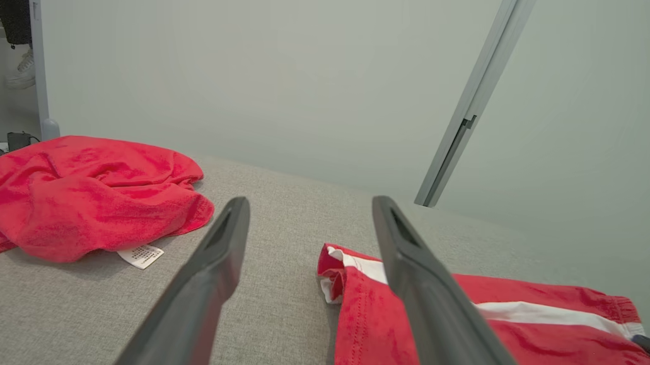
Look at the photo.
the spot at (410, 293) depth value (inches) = 3
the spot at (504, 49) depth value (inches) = 27
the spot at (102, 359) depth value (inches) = 7
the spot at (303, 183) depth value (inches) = 19
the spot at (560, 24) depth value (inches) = 26
